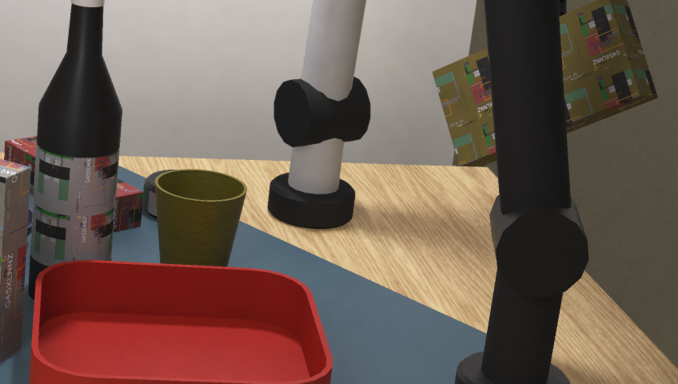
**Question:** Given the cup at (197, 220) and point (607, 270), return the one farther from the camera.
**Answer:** point (607, 270)

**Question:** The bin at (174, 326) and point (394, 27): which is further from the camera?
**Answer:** point (394, 27)

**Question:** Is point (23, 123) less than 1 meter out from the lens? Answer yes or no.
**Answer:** no

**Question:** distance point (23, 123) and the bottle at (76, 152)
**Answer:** 0.62 meters

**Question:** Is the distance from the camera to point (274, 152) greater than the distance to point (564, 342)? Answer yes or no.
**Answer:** yes

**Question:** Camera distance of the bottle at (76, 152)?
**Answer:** 1.47 meters

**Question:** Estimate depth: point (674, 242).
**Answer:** 3.67 meters

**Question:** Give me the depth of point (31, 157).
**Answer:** 1.79 meters

